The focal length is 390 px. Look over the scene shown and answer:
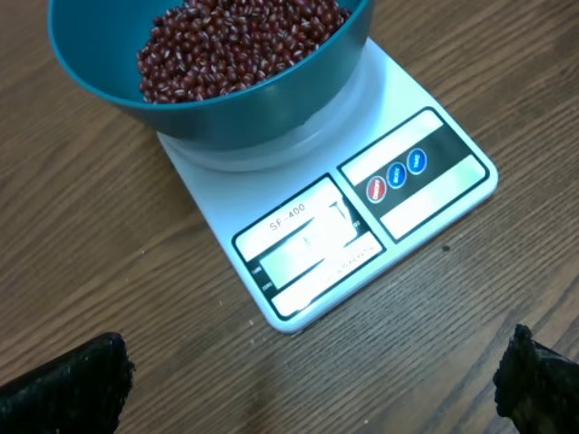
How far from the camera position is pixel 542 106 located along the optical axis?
234 mm

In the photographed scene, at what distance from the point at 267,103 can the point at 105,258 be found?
164 mm

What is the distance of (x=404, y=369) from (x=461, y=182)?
10.6 centimetres

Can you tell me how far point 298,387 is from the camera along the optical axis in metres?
0.21

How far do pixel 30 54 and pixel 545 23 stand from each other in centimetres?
41.7

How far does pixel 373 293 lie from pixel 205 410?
4.35 inches

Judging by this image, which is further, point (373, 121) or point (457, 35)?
point (457, 35)

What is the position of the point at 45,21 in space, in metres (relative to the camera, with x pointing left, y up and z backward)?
(0.222, 0.179, -0.375)

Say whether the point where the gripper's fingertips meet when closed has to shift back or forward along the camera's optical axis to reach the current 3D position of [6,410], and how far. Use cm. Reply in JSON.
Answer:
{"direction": "back", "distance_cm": 3.0}

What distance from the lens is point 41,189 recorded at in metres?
0.30

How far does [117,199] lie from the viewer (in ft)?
0.92

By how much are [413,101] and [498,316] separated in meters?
0.13

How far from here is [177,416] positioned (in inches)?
8.52

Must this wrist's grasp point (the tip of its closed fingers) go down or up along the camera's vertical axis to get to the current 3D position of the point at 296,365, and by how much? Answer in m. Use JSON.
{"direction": "down", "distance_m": 0.046}

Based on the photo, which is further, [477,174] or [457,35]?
[457,35]

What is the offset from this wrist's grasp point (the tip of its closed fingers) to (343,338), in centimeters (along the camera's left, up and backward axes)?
(-2.2, -3.2, -11.6)

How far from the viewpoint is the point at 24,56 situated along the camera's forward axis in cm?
36.2

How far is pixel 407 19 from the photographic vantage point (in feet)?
0.93

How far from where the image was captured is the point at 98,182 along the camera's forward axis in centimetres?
28.9

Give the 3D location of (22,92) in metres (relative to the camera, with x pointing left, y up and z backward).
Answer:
(0.222, 0.104, -0.344)

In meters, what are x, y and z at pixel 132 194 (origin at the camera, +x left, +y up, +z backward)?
(0.107, 0.015, -0.279)

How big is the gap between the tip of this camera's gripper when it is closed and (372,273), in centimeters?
11.7

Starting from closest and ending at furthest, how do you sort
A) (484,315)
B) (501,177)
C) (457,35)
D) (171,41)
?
(484,315) → (501,177) → (171,41) → (457,35)

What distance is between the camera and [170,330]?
0.23 meters

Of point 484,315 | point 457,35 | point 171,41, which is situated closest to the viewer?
point 484,315

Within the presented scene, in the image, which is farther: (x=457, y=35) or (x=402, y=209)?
(x=457, y=35)

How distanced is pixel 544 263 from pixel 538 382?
0.15 m
